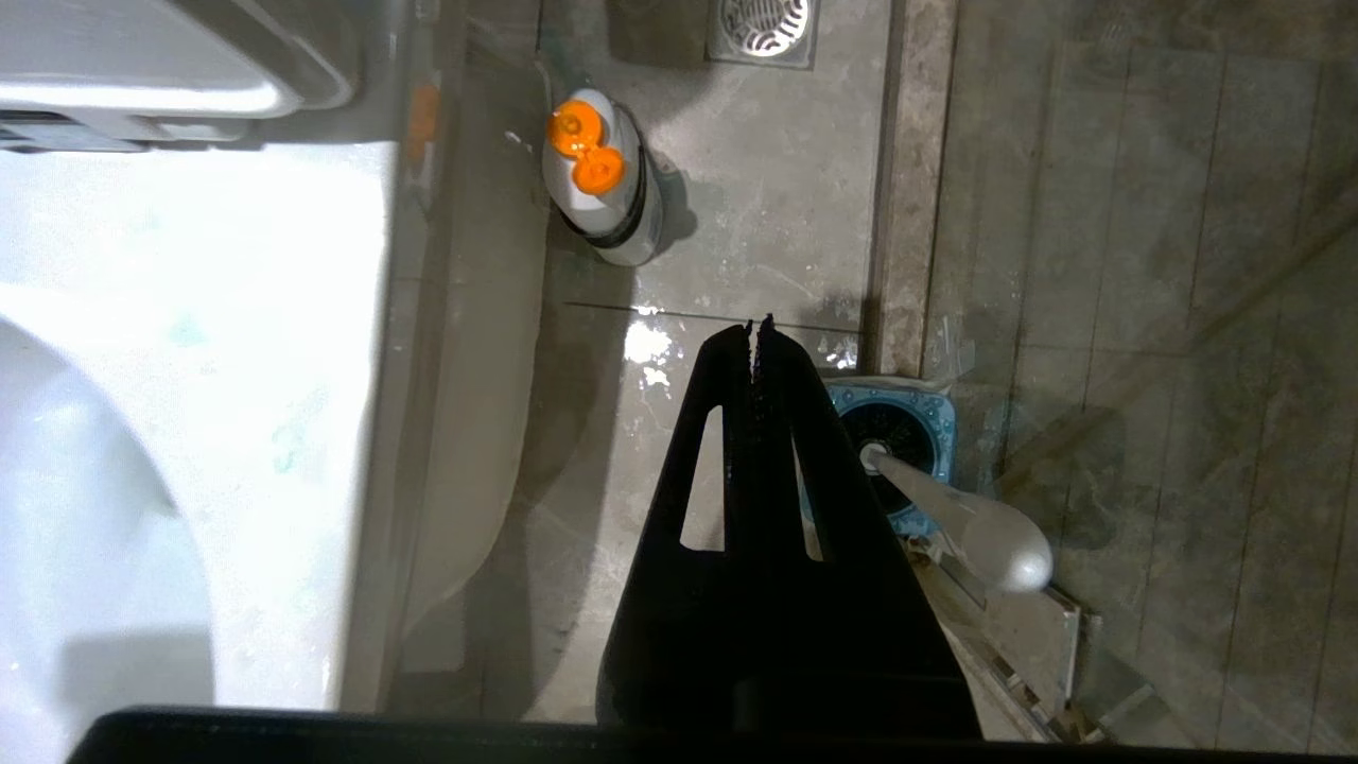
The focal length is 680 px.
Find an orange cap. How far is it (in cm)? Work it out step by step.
Pixel: (577, 123)
Edges: (561, 105), (610, 188)
Apparent size = sqrt((610 - 561)^2 + (188 - 105)^2) = 96 px
Physical size ≈ 5.6 cm
Distance from the camera = focal length * physical size / apparent size = 680 * 5.6 / 96 = 39.7 cm
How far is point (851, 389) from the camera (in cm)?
47.8
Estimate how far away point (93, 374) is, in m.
0.246
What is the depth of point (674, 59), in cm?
62.7
